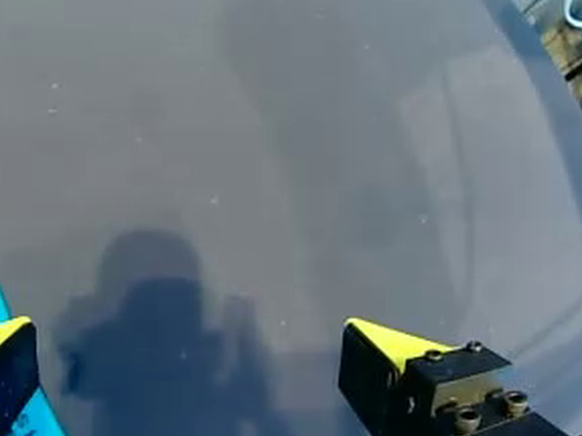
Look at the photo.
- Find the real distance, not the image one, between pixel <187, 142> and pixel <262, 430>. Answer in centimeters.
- Approximately 21.9 cm.
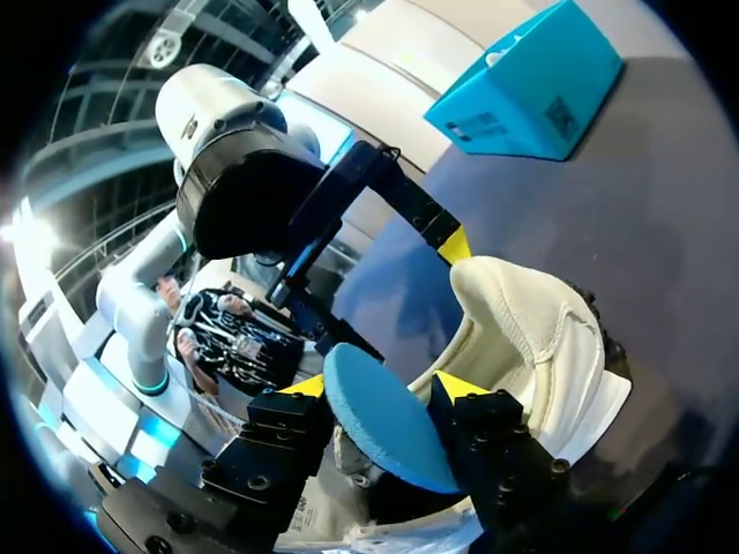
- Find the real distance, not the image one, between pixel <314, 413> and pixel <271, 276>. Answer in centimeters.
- Approximately 260.7 cm.
